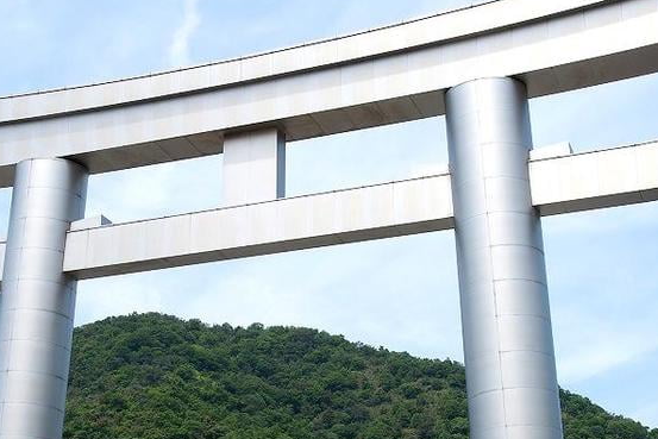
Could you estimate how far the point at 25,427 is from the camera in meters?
19.7

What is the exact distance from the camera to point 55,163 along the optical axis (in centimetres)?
2201

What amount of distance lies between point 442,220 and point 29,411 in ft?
25.6

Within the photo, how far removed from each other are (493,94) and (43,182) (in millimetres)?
8564

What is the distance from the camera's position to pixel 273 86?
67.5ft

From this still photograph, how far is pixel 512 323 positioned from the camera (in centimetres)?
1730

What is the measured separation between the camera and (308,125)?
814 inches

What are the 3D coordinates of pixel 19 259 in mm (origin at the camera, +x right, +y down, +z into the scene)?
(-5686, 742, 21233)

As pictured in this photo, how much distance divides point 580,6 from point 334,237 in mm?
5334

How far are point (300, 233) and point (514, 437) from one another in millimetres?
5217

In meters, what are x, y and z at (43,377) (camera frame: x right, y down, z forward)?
(-5.04, 2.78, 20.22)

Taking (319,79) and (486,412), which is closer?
(486,412)

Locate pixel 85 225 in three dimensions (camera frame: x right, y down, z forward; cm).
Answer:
(-450, 11, 2139)

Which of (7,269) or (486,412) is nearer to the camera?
(486,412)

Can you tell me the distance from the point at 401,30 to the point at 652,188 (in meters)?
5.05

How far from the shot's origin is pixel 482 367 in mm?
17230

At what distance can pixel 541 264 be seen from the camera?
18056 mm

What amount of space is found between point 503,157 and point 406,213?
1.83 m

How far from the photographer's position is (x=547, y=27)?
19.1 metres

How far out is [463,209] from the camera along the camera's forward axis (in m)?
18.5
